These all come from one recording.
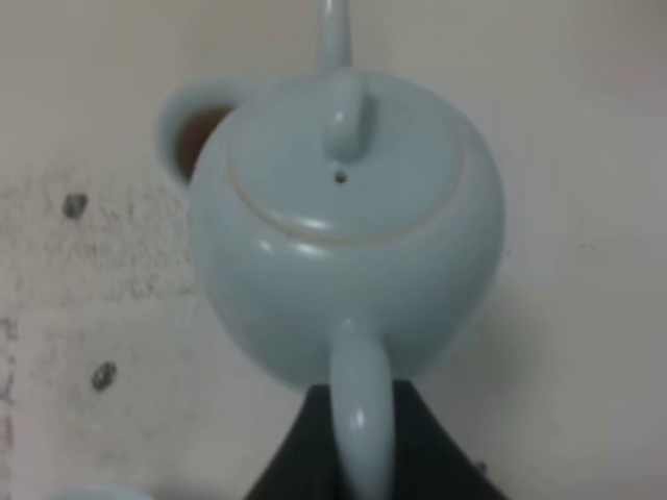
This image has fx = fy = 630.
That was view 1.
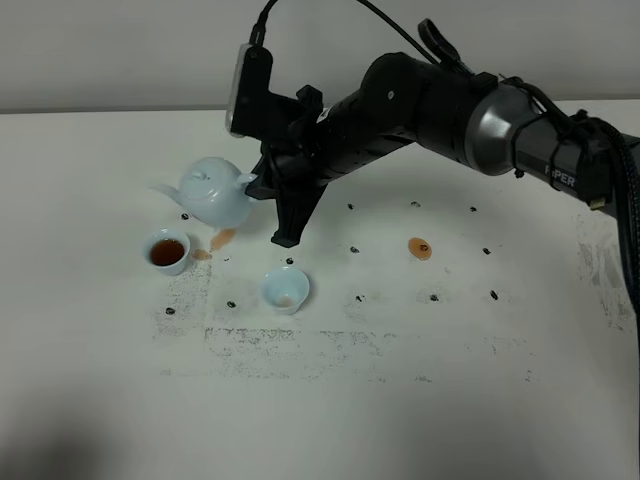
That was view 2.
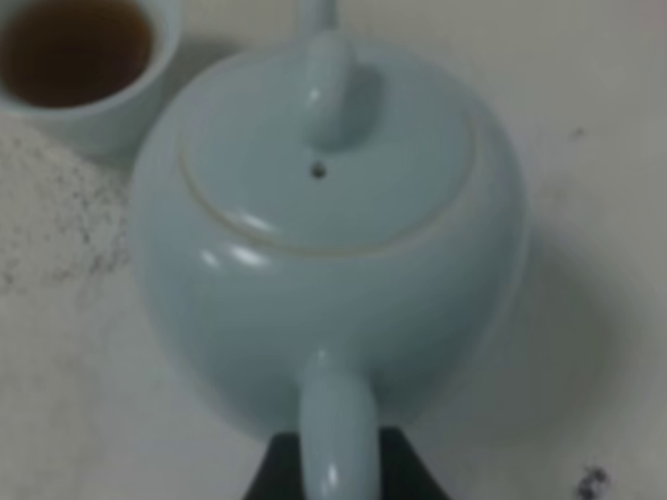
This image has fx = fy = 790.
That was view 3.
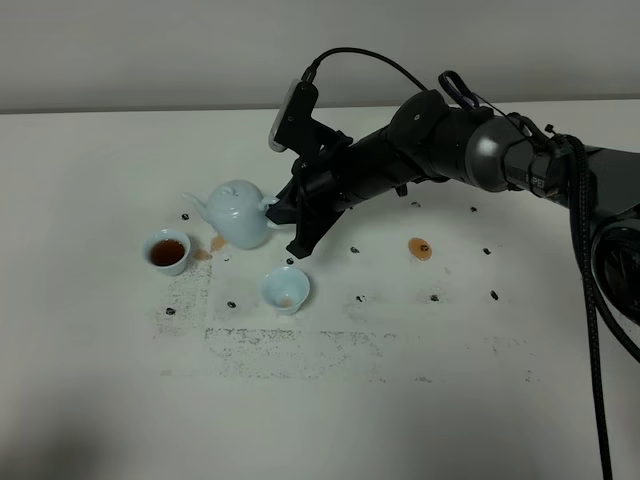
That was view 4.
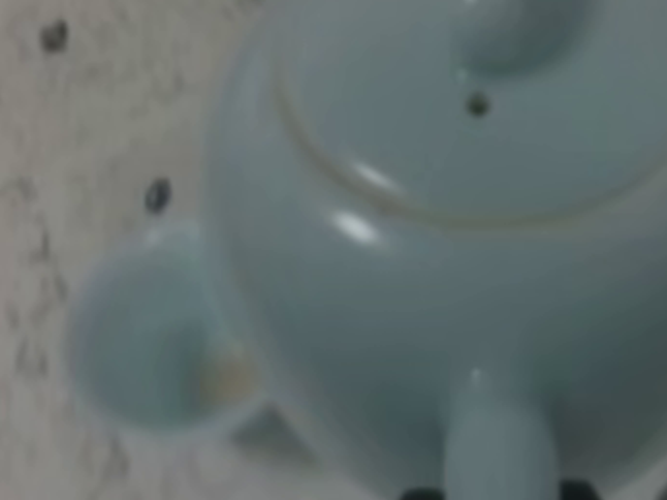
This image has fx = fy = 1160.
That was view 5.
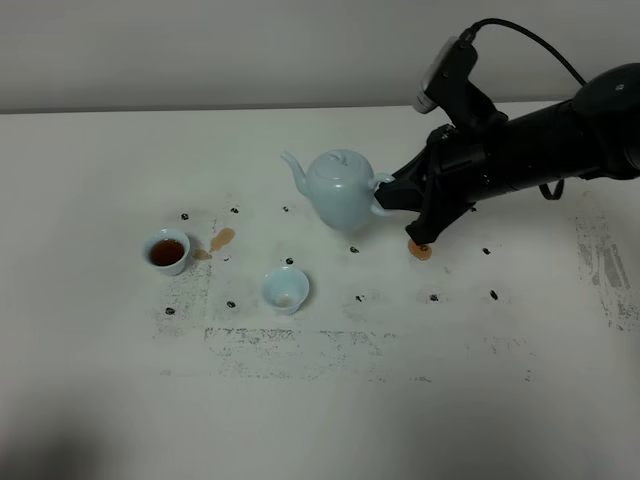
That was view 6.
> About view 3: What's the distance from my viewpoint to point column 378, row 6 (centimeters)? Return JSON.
{"value_cm": 25.7}
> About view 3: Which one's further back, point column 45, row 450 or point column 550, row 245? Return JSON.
{"value": "point column 550, row 245"}
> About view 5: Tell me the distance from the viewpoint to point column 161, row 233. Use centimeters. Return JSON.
{"value_cm": 28.4}
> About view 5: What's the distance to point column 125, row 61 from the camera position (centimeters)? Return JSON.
{"value_cm": 36.6}
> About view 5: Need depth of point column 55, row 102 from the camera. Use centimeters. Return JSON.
{"value_cm": 36.4}
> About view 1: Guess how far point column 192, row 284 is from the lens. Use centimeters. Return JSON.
{"value_cm": 26.4}
